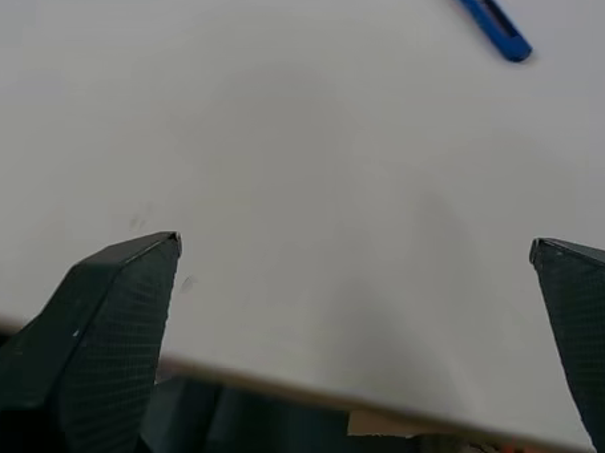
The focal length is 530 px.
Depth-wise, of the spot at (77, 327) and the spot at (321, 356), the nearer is the spot at (77, 327).
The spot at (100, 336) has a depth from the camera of 6.7 cm.
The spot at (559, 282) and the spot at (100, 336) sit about 7.6 cm from each other.
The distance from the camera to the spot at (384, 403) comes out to 14.3 cm.
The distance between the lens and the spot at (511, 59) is 23.9 cm.
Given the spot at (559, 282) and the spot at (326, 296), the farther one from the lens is the spot at (326, 296).
